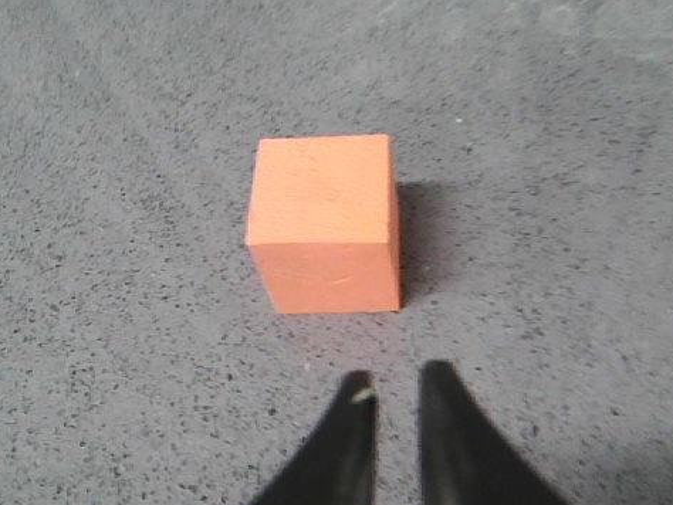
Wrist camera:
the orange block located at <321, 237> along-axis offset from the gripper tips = 17.1 centimetres.
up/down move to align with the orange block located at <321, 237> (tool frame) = 3.4 centimetres down.
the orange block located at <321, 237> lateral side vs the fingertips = Left.
